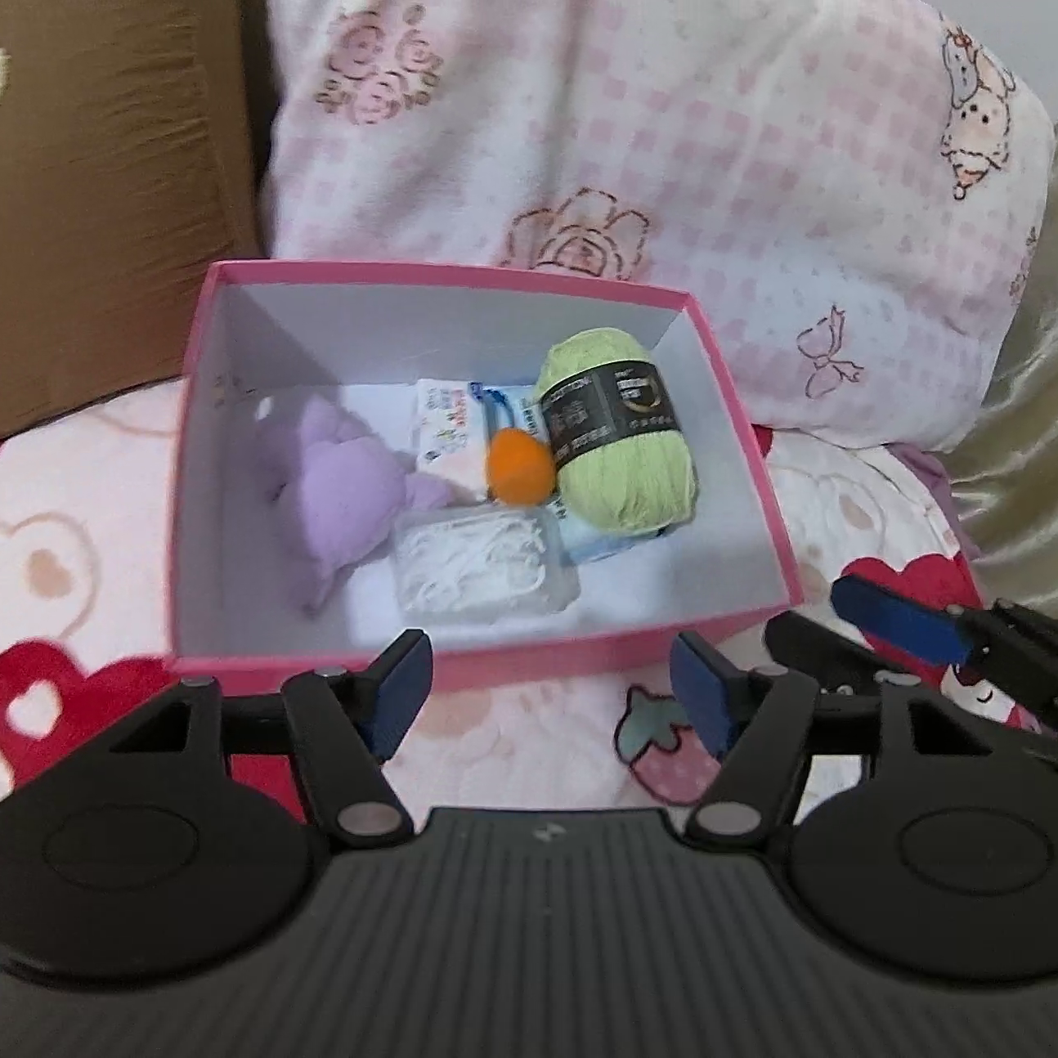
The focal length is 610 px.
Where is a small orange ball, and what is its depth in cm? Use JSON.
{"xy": [522, 469], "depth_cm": 33.7}
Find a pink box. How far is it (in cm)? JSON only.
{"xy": [358, 333], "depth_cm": 33.1}
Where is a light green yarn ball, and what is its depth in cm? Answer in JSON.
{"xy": [635, 484], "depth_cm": 31.4}
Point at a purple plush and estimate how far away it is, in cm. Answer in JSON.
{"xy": [344, 491], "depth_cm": 30.2}
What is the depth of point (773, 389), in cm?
43.2
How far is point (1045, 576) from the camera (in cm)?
59.2
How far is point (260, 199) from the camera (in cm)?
31.8
